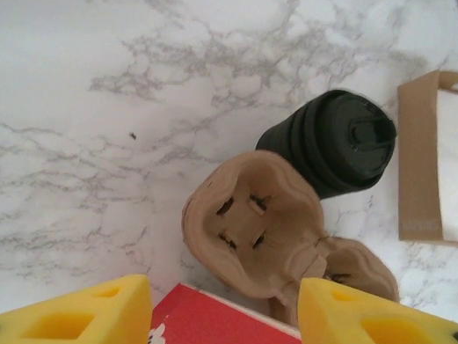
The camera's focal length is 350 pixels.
### Suppose each object is pasted where the other one was. Is the brown pulp cup carrier now to the left or right of the lid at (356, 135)?
right

### If the arm carries something sideways from the lid to the brown pulp cup carrier, which direction does it move across the picture, left or right?
left

